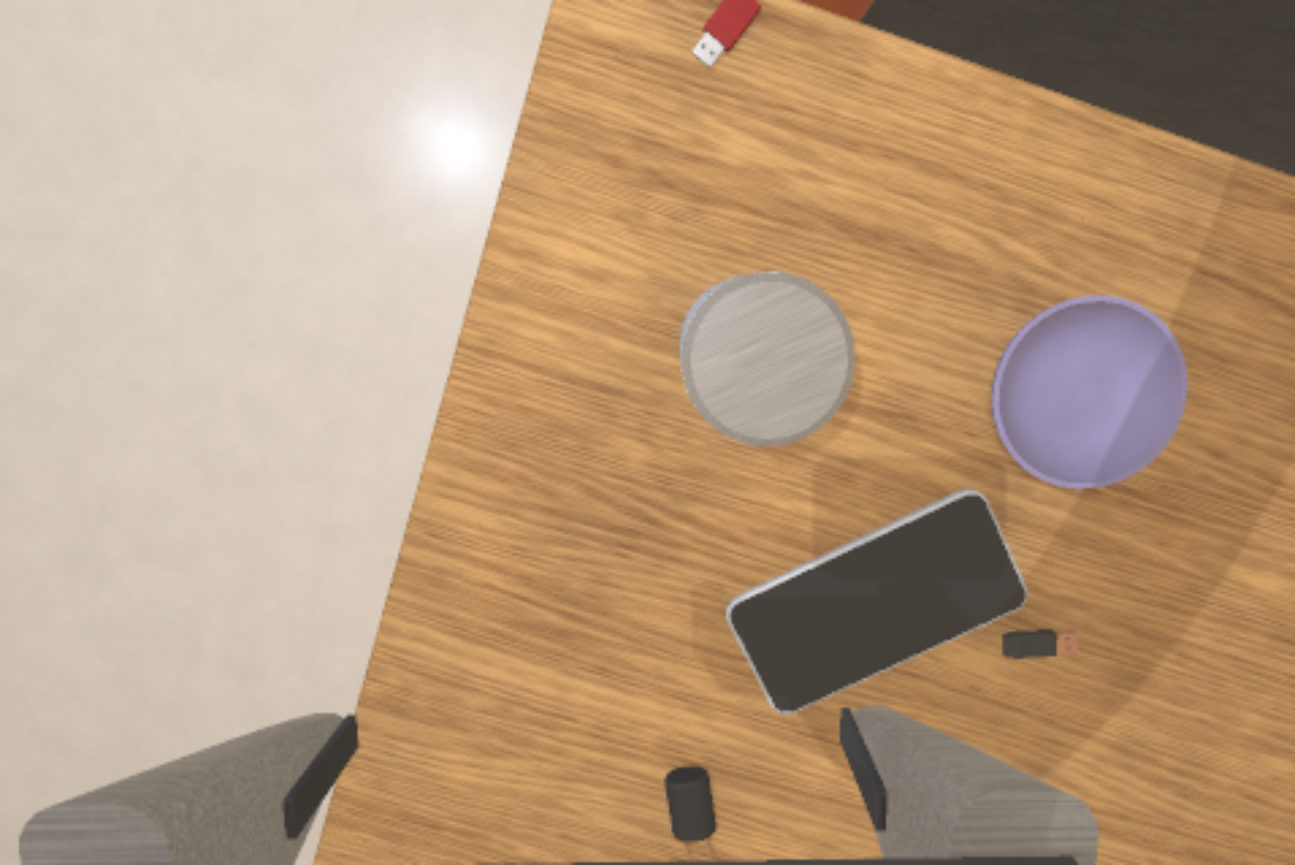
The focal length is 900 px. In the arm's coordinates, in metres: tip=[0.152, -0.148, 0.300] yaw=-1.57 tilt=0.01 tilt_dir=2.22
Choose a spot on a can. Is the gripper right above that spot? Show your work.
Can: at (768, 359)
Where the gripper would land: (652, 406)
Error right in the image ≈ 0.051 m
Error up in the image ≈ 0.034 m
Image right, in the arm's axes = (cos(yaw), sin(yaw)) = (cos(-1.57), sin(-1.57)) = (0.001, -1.000)
Image up, in the arm's axes = (-sin(yaw), cos(yaw)) = (1.000, 0.001)
Move = error right * image right + error up * image up = 0.051 * (0.001, -1.000) + 0.034 * (1.000, 0.001) = (0.034, -0.051) m
New position = tip + move = (0.152, -0.148) + (0.034, -0.051) = (0.186, -0.199) m
Length of the move = sqrt(0.034^2 + (-0.051)^2) = 0.061 m
Lined up (within 0.02 m)? 0.061 >= 0.02, so no
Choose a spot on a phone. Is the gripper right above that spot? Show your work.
Phone: at (879, 600)
Where the gripper would land: (652, 406)
Error right in the image ≈ 0.126 m
Error up in the image ≈ -0.109 m
Image right, in the arm's axes = (cos(yaw), sin(yaw)) = (cos(-1.57), sin(-1.57)) = (0.001, -1.000)
Image up, in the arm's axes = (-sin(yaw), cos(yaw)) = (1.000, 0.001)
Move = error right * image right + error up * image up = 0.126 * (0.001, -1.000) + (-0.109) * (1.000, 0.001) = (-0.109, -0.126) m
New position = tip + move = (0.152, -0.148) + (-0.109, -0.126) = (0.043, -0.274) m
Length of the move = sqrt((-0.109)^2 + (-0.126)^2) = 0.167 m
Lined up (within 0.02 m)? 0.167 >= 0.02, so no
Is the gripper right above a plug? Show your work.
Plug: at (692, 806)
Where the gripper would land: (652, 406)
Error right in the image ≈ 0.021 m
Error up in the image ≈ -0.226 m
Image right, in the arm's axes = (cos(yaw), sin(yaw)) = (cos(-1.57), sin(-1.57)) = (0.001, -1.000)
Image up, in the arm's axes = (-sin(yaw), cos(yaw)) = (1.000, 0.001)
Move = error right * image right + error up * image up = 0.021 * (0.001, -1.000) + (-0.226) * (1.000, 0.001) = (-0.226, -0.021) m
New position = tip + move = (0.152, -0.148) + (-0.226, -0.021) = (-0.074, -0.169) m
Length of the move = sqrt((-0.226)^2 + (-0.021)^2) = 0.227 m
Lined up (within 0.02 m)? 0.227 >= 0.02, so no
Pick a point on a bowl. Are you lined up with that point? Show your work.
Bowl: at (1090, 391)
Where the gripper would land: (652, 406)
Error right in the image ≈ 0.237 m
Error up in the image ≈ 0.008 m
Image right, in the arm's axes = (cos(yaw), sin(yaw)) = (cos(-1.57), sin(-1.57)) = (0.001, -1.000)
Image up, in the arm's axes = (-sin(yaw), cos(yaw)) = (1.000, 0.001)
Move = error right * image right + error up * image up = 0.237 * (0.001, -1.000) + 0.008 * (1.000, 0.001) = (0.008, -0.237) m
New position = tip + move = (0.152, -0.148) + (0.008, -0.237) = (0.160, -0.385) m
Length of the move = sqrt(0.008^2 + (-0.237)^2) = 0.237 m
Lined up (within 0.02 m)? 0.237 >= 0.02, so no
